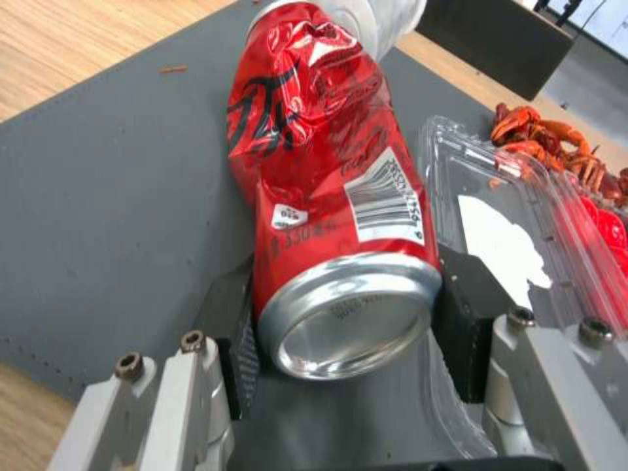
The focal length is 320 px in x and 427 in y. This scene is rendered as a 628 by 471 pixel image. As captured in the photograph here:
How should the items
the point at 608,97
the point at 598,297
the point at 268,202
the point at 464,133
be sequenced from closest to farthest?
the point at 268,202
the point at 598,297
the point at 464,133
the point at 608,97

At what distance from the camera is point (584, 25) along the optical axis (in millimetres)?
1917

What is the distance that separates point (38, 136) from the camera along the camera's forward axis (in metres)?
0.132

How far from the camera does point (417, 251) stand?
89 millimetres

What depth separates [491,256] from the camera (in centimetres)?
19.3

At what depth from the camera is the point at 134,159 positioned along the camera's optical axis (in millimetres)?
143

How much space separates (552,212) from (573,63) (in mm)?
2674

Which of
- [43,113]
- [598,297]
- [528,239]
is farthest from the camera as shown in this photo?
[528,239]

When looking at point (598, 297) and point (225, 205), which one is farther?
point (598, 297)

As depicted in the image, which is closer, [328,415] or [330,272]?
[330,272]

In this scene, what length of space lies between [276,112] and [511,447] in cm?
10.8

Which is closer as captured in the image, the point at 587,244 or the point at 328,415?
the point at 328,415

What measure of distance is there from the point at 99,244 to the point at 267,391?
73mm

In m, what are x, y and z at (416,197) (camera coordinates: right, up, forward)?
(0.032, 0.010, 0.098)

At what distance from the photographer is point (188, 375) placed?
69 millimetres

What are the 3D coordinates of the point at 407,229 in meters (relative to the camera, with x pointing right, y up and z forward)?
(0.027, 0.002, 0.090)

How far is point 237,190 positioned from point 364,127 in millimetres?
67

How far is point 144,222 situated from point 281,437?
8.1 centimetres

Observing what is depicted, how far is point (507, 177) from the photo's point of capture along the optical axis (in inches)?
9.95

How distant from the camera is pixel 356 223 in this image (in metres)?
0.090

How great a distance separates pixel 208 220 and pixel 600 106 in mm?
3027

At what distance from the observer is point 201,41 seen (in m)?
0.226

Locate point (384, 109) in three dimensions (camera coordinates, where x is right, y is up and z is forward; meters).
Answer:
(0.028, 0.038, 0.124)
